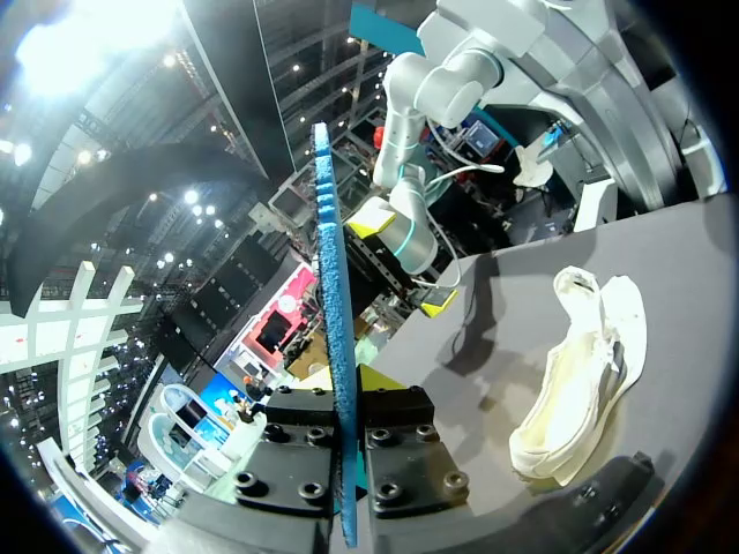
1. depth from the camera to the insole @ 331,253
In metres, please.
0.078 m
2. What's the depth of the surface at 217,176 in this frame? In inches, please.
180.1 in
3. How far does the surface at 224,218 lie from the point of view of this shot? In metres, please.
5.711 m
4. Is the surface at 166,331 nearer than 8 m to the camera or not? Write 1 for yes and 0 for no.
1
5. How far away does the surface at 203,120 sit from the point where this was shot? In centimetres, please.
332.6 cm
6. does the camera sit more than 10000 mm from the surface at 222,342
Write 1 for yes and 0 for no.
0
